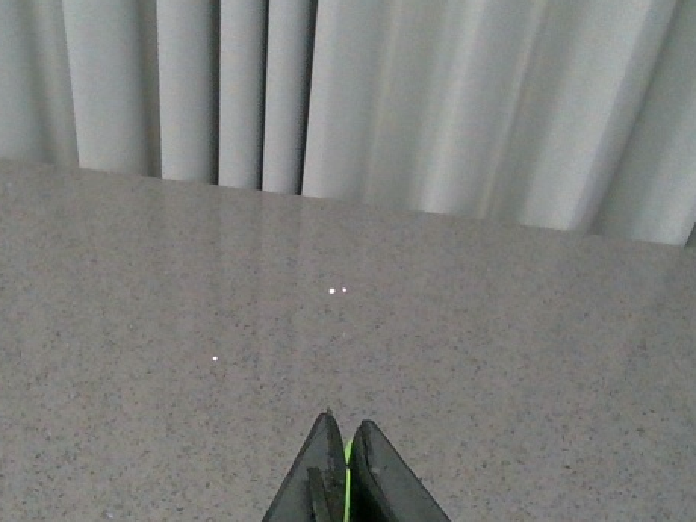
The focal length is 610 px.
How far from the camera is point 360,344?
1.527 feet

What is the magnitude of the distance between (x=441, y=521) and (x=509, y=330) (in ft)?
1.461

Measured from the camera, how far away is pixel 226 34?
621 millimetres

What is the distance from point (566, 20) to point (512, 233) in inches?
8.41

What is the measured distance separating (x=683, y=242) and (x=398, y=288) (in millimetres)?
360

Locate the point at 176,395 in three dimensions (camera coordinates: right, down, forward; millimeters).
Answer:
(-116, 91, 394)

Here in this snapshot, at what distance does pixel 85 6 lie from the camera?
2.028 ft

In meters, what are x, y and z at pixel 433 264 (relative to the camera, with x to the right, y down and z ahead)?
(0.081, 0.004, 0.590)

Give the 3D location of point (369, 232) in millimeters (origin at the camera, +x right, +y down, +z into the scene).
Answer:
(22, -29, 638)

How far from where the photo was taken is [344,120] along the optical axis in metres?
0.664

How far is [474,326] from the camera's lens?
1.655 feet

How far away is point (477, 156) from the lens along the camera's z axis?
0.687 meters

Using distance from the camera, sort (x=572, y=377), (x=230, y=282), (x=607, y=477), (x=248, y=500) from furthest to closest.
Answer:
(x=230, y=282) → (x=572, y=377) → (x=607, y=477) → (x=248, y=500)

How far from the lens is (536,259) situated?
0.619 metres

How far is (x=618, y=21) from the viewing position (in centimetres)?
60.2

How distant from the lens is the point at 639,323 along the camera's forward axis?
531 millimetres

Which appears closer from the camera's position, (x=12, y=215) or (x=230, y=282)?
(x=230, y=282)

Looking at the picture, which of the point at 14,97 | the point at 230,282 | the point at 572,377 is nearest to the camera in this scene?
the point at 572,377

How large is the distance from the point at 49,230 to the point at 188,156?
18.9 cm

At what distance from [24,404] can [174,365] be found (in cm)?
10.2

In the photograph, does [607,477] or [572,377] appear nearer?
[607,477]

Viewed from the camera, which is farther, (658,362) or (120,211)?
(120,211)

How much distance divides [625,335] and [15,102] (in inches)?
27.23
